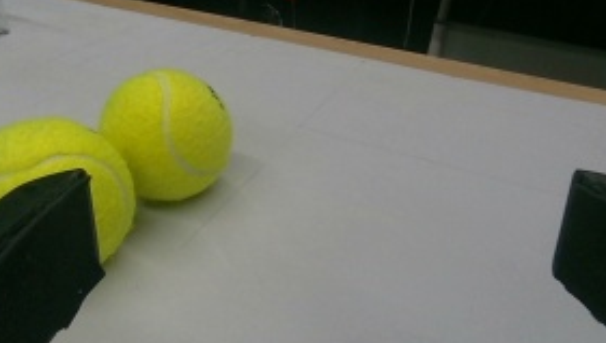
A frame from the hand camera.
Query: Tell me how far into the scene pixel (115, 50) sits, measured from the camera. Measure in centimeters.
Result: roughly 41.9 cm
Query: Guess how far pixel (494, 145) is from the lens. Measure in centimeters.
Result: roughly 31.8 cm
Query: Quick check: how far is pixel (33, 26) from pixel (236, 303)? Measure in centimeters.
Result: roughly 41.3 cm
